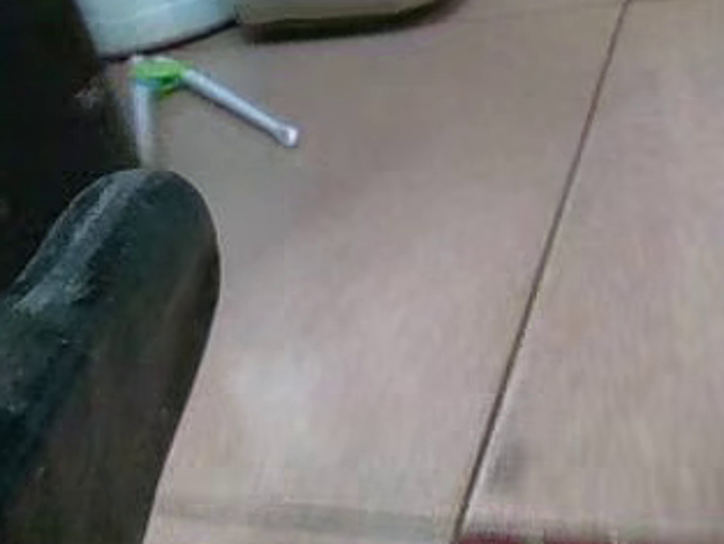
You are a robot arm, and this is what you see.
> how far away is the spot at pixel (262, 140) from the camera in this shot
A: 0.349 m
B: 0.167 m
A
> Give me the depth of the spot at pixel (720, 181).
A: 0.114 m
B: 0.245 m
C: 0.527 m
B
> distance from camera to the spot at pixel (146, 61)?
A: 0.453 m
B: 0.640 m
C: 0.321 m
A
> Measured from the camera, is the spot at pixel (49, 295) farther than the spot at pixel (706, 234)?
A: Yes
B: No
B
